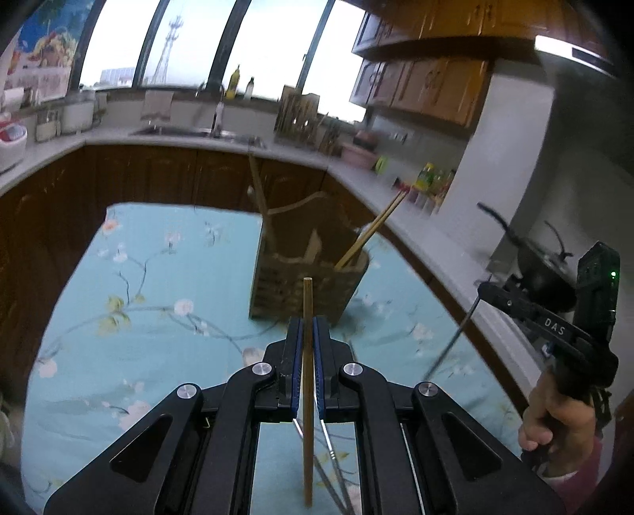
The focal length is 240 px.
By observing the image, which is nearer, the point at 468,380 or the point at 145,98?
the point at 468,380

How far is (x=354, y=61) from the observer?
4.967 ft

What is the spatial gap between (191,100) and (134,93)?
1.575ft

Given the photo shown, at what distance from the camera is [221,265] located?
43.1cm

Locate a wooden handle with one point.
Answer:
(260, 199)

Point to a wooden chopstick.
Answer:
(307, 380)

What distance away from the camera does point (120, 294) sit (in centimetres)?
29.5

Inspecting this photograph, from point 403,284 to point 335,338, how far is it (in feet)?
0.92

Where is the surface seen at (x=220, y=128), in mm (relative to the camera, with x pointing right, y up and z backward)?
(-568, 882, -1405)

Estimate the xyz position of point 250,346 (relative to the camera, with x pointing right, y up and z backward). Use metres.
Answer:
(-0.075, -0.116, -0.313)

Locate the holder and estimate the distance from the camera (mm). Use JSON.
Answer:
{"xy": [281, 285], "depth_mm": 326}

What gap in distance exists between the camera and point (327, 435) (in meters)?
0.23

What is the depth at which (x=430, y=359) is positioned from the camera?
0.38 m

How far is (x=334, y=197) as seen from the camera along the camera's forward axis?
121.5 cm

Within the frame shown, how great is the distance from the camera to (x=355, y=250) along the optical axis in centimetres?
34.0

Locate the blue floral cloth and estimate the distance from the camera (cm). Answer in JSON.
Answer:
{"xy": [159, 300], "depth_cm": 31.8}

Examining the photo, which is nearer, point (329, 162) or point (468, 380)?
point (468, 380)

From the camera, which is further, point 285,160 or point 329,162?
point 329,162

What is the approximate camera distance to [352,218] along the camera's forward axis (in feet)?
3.43

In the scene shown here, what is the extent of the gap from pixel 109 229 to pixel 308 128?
1436mm

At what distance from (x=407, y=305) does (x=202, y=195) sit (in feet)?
3.79
